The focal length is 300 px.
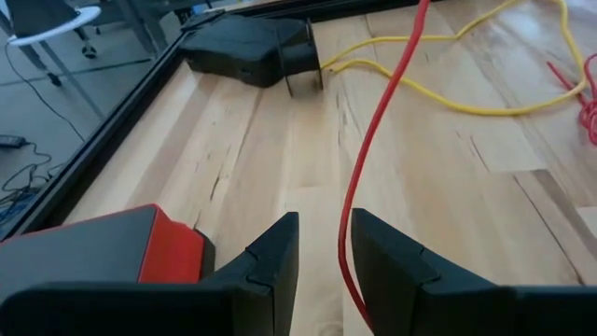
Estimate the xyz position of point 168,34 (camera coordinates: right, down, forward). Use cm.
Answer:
(-115.6, -119.3, 261.4)

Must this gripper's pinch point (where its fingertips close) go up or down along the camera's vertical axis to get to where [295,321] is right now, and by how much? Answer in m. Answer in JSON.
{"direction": "down", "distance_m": 0.059}

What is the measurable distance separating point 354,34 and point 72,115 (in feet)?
7.908

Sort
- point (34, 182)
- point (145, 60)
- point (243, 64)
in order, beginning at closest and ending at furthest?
point (243, 64), point (34, 182), point (145, 60)

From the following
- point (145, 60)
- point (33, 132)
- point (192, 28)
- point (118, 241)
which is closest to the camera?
point (118, 241)

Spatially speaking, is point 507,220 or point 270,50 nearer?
point 507,220

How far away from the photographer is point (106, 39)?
10.561 ft

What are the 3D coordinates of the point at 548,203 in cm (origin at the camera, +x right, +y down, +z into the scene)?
(14.4, 1.9, 17.4)

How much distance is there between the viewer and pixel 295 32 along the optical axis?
12.91 inches

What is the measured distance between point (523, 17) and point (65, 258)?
1.501 ft

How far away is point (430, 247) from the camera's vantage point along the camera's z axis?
17.0 cm

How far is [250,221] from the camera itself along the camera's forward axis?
0.209 m

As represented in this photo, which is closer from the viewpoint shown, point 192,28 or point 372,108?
point 372,108

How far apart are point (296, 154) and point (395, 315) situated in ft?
0.613

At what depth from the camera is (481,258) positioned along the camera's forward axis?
16.0cm

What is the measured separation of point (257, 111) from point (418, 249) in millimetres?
254

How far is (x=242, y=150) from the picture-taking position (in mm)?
265

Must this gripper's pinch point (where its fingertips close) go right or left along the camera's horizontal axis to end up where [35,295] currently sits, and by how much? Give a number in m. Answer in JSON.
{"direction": "left", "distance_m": 0.040}

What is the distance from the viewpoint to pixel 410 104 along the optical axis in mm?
263

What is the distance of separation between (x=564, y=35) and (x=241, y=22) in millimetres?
349

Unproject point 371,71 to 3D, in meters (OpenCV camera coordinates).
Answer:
(0.073, -0.103, 0.313)

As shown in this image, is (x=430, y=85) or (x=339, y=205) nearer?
(x=339, y=205)

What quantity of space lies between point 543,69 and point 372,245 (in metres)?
0.284

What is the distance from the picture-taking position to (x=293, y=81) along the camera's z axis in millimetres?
330

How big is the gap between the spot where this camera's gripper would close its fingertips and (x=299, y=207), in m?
0.100

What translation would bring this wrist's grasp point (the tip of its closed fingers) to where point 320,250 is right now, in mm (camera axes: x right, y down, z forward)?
(2, 29, 73)

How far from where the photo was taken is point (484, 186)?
0.191 m
